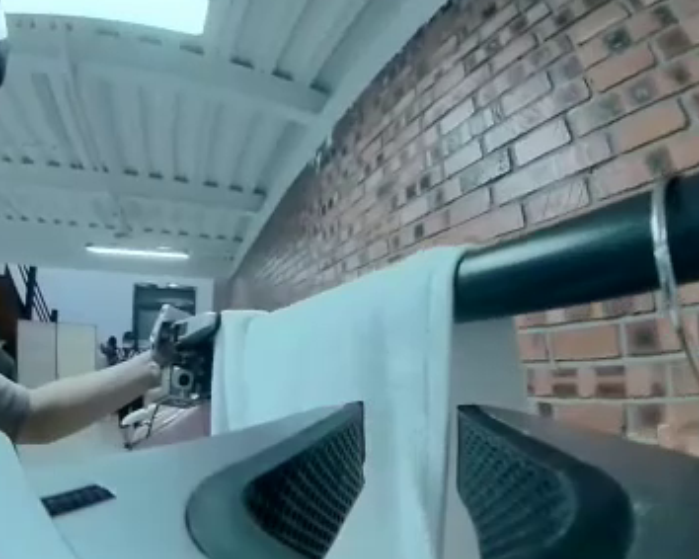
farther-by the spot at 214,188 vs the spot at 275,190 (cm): 50.2
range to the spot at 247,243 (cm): 329.3
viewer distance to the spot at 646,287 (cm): 4.8
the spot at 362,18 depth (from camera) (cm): 112.6
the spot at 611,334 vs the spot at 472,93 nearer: spot at 611,334
